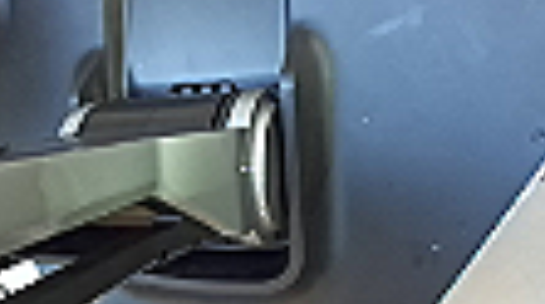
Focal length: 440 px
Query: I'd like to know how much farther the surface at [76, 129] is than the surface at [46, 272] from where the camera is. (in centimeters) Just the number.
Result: 16.5
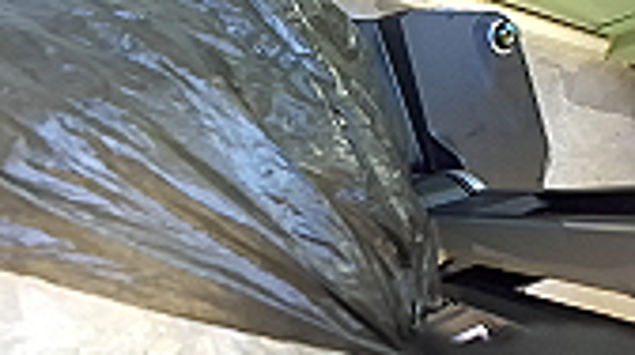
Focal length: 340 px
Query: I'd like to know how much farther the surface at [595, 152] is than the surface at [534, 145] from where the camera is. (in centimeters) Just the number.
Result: 61.2
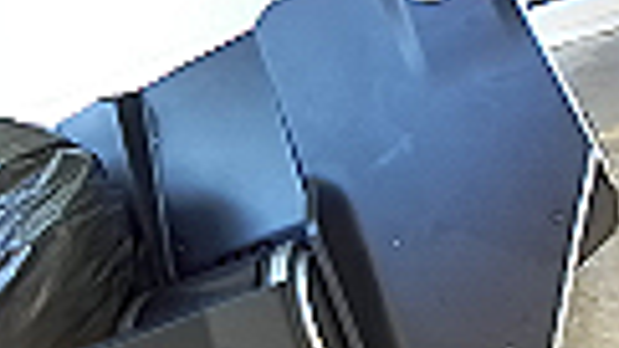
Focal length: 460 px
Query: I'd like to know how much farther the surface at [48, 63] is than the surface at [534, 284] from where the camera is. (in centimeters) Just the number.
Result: 52.6
